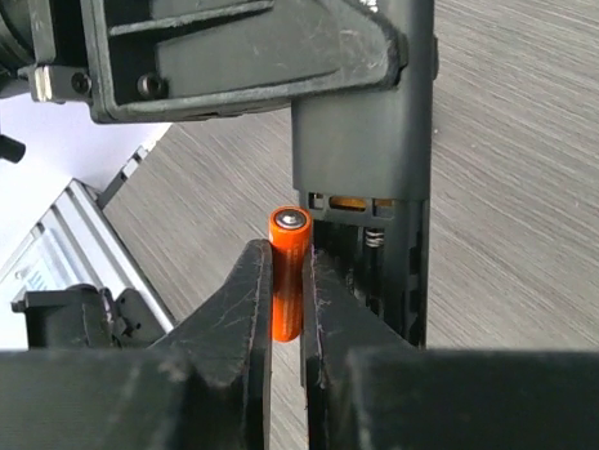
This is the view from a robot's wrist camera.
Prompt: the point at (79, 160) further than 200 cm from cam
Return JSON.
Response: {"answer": false}

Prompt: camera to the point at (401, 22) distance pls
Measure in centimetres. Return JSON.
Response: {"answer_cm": 12.6}

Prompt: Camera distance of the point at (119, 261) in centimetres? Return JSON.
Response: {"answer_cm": 61.5}

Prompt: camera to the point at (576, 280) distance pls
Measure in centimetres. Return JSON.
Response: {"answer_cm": 37.1}

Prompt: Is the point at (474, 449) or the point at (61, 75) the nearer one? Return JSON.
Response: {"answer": "point at (474, 449)"}

